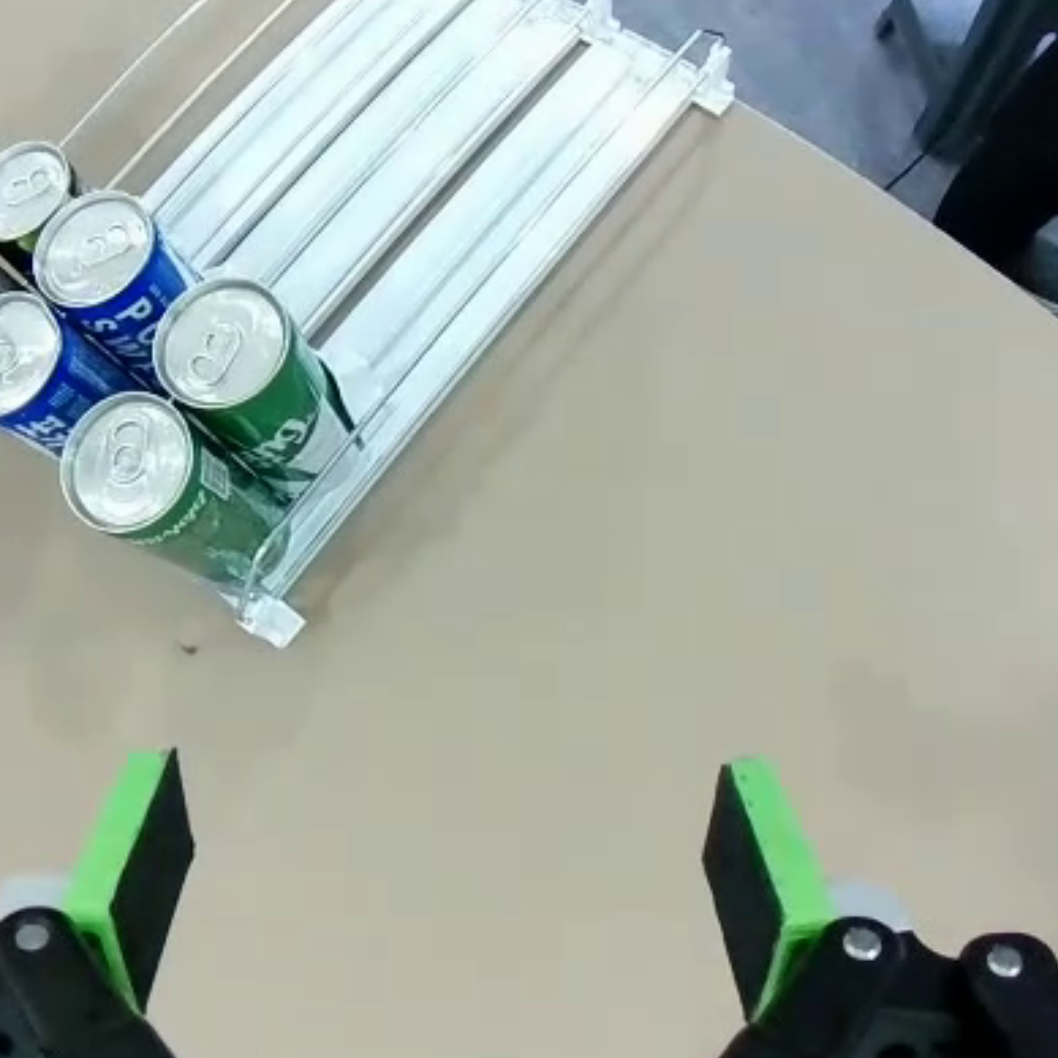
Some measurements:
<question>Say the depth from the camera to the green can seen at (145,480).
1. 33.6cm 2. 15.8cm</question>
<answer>1. 33.6cm</answer>
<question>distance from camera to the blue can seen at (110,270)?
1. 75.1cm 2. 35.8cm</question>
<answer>2. 35.8cm</answer>
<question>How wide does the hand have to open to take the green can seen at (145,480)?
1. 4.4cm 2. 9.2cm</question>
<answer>1. 4.4cm</answer>
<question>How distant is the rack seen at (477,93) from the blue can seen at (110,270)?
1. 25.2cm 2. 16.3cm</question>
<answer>1. 25.2cm</answer>
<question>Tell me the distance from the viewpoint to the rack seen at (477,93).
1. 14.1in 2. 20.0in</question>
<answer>2. 20.0in</answer>
